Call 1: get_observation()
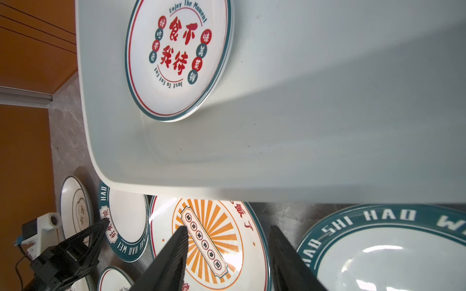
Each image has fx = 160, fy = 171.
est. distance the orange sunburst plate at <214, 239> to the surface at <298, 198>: 175 mm.
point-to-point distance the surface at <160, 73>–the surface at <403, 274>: 334 mm.
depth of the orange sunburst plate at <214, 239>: 222 mm.
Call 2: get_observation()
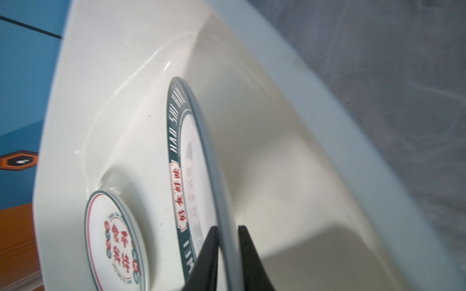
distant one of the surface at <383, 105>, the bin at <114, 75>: The bin at <114, 75>.
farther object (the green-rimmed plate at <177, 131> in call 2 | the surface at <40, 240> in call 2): The surface at <40, 240> in call 2.
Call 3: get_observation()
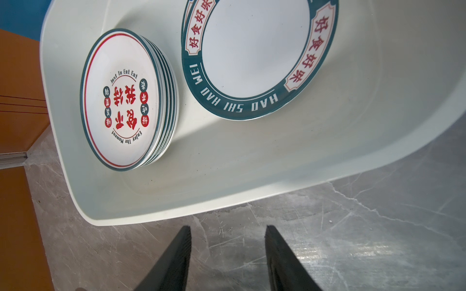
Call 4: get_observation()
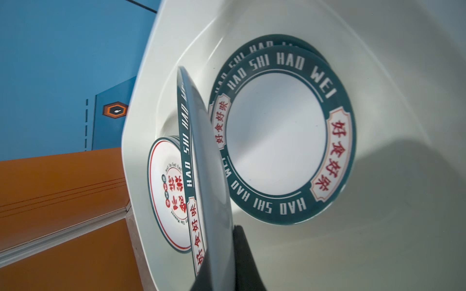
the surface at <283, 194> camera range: 180 mm.
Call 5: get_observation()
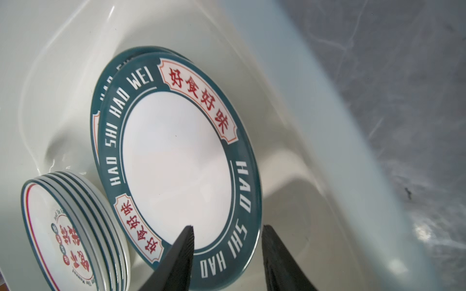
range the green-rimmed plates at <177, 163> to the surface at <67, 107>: 186 mm.
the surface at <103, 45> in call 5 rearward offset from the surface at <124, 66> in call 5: 37 mm.
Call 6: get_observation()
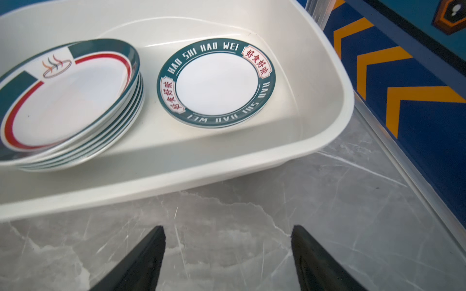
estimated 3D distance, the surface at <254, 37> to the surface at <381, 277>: 364 mm.
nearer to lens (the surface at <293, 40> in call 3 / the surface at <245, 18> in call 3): The surface at <293, 40> in call 3.
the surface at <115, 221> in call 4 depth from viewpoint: 827 mm.
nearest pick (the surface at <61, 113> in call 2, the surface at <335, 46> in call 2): The surface at <335, 46> in call 2.
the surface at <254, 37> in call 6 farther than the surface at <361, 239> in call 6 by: 146 mm.
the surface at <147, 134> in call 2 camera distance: 207 mm.
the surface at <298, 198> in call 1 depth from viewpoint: 87 mm.
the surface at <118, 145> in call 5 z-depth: 172 mm.
